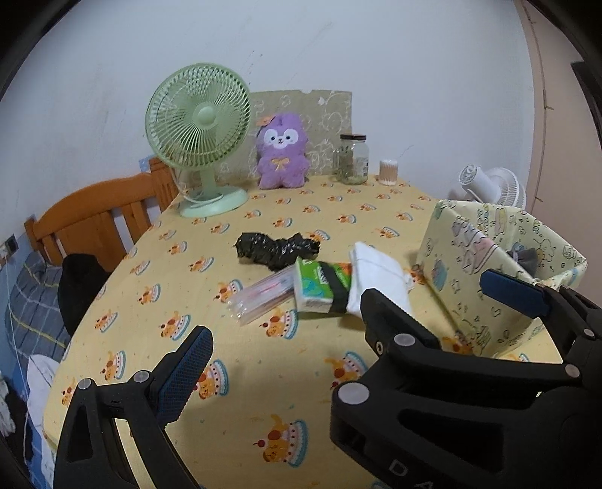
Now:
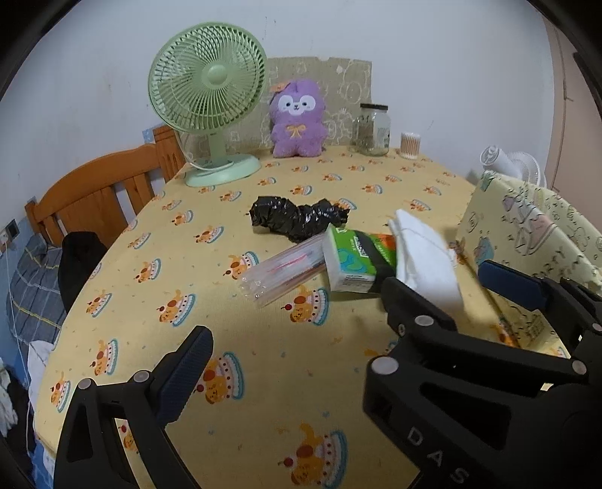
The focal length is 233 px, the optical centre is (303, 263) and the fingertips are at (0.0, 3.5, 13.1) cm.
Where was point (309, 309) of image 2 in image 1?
[282, 326]
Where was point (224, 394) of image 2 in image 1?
[213, 391]
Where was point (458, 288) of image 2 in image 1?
[411, 306]
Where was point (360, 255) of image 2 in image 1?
[320, 282]
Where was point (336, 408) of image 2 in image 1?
[300, 403]
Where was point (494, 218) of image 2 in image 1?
[445, 242]
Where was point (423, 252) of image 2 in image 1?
[374, 278]
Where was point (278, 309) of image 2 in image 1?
[257, 327]
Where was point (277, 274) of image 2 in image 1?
[256, 298]
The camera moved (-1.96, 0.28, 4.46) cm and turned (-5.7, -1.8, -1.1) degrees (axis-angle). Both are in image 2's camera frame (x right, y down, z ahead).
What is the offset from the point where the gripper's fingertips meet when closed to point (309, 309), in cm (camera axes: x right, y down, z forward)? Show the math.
Match in image 1: (282, 326)
Lens distortion: too large to triangulate
Depth by eye ≈ 18.2 cm
Right of the camera = (x − centre x) × depth ÷ focal length = (309 − 303) × 18.2 ÷ 233 = 0.5 cm
Down from the camera = (y − centre y) × depth ÷ focal length = (309 − 263) × 18.2 ÷ 233 = 3.6 cm
Offset = (right, down, depth) − fingertips = (0.5, 3.6, 18.2) − (0.0, 3.5, 13.1) = (0.5, 0.1, 5.1) cm
Would the fingertips close on that exact spot? no
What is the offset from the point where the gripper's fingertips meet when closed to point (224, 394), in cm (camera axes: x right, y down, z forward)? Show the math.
Match in image 1: (213, 391)
Lens distortion: too large to triangulate
Depth by eye ≈ 12.8 cm
Right of the camera ≈ -5.2 cm
Down from the camera ≈ 8.6 cm
Offset = (right, down, depth) − fingertips = (-5.2, 8.6, 12.8) − (0.0, 3.5, 13.1) = (-5.2, 5.1, -0.3) cm
Would the fingertips close on that exact spot? no
